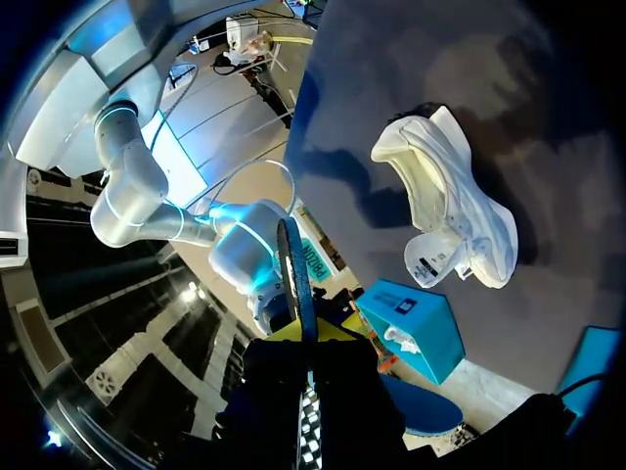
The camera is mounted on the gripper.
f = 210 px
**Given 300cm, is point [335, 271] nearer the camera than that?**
Yes

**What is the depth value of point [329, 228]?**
It's 0.956m away.

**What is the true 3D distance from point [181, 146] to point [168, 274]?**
I get 5.454m.

